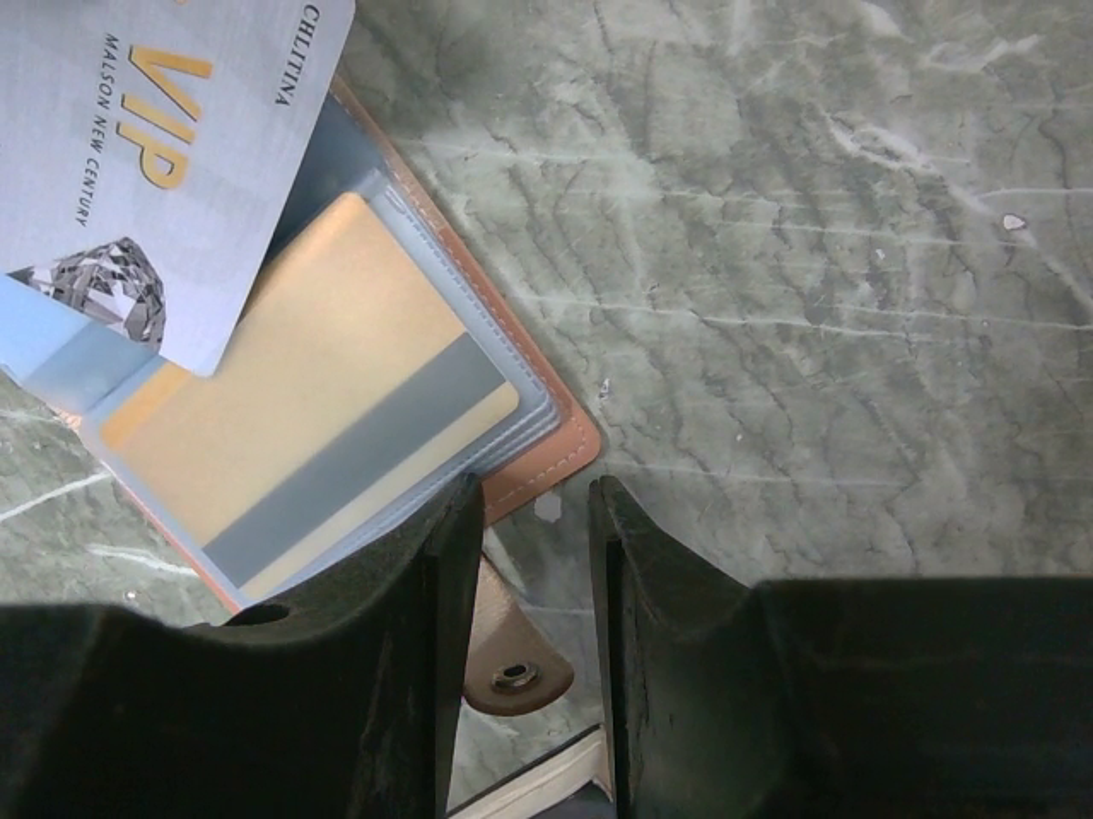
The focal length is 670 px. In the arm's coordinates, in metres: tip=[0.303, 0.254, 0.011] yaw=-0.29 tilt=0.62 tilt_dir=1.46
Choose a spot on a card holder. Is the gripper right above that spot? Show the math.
Card holder: pixel (564, 447)
Where the gripper would land: (545, 479)
Error right in the picture ≈ 0.004 m
Error up in the picture ≈ 0.008 m
Picture right, in the arm's axes = (cos(yaw), sin(yaw)) = (cos(-0.29), sin(-0.29)) = (0.958, -0.286)
Picture up, in the arm's axes = (-sin(yaw), cos(yaw)) = (0.286, 0.958)
Move = error right × picture right + error up × picture up = 0.004 × (0.958, -0.286) + 0.008 × (0.286, 0.958) = (0.006, 0.007) m
Target = tip + move = (0.303, 0.254) + (0.006, 0.007) = (0.309, 0.261) m
Length of the move = √(0.006² + 0.007²) = 0.009 m
Lined up (within 0.02 m)? 0.009 < 0.02, so yes
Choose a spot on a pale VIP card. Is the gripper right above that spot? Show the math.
Pale VIP card: pixel (139, 154)
Where the gripper would land: (545, 479)
Error right in the picture ≈ -0.069 m
Error up in the picture ≈ 0.068 m
Picture right, in the arm's axes = (cos(yaw), sin(yaw)) = (cos(-0.29), sin(-0.29)) = (0.958, -0.286)
Picture up, in the arm's axes = (-sin(yaw), cos(yaw)) = (0.286, 0.958)
Move = error right × picture right + error up × picture up = -0.069 × (0.958, -0.286) + 0.068 × (0.286, 0.958) = (-0.047, 0.085) m
Target = tip + move = (0.303, 0.254) + (-0.047, 0.085) = (0.256, 0.339) m
Length of the move = √((-0.047)² + 0.085²) = 0.097 m
Lined up (within 0.02 m)? 0.097 ≥ 0.02, so no
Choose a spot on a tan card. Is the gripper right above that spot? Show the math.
Tan card: pixel (309, 401)
Where the gripper would land: (545, 479)
Error right in the picture ≈ -0.049 m
Error up in the picture ≈ 0.019 m
Picture right, in the arm's axes = (cos(yaw), sin(yaw)) = (cos(-0.29), sin(-0.29)) = (0.958, -0.286)
Picture up, in the arm's axes = (-sin(yaw), cos(yaw)) = (0.286, 0.958)
Move = error right × picture right + error up × picture up = -0.049 × (0.958, -0.286) + 0.019 × (0.286, 0.958) = (-0.042, 0.032) m
Target = tip + move = (0.303, 0.254) + (-0.042, 0.032) = (0.261, 0.286) m
Length of the move = √((-0.042)² + 0.032²) = 0.053 m
Lined up (within 0.02 m)? 0.053 ≥ 0.02, so no
